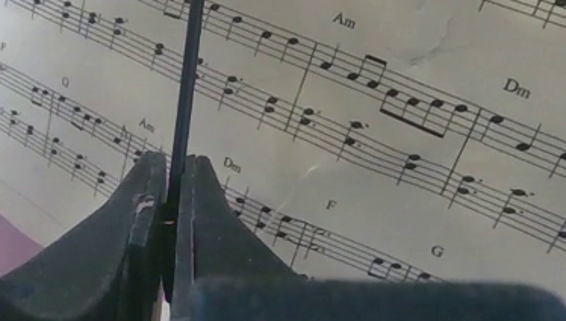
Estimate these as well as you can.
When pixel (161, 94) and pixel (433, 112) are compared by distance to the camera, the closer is pixel (433, 112).
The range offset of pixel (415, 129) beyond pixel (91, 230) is 1.9 inches.
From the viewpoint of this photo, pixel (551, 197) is 5.5 inches away.
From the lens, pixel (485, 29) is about 5.2 inches away.
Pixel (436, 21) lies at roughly 5.3 inches from the camera.
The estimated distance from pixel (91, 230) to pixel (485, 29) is 3.3 inches.
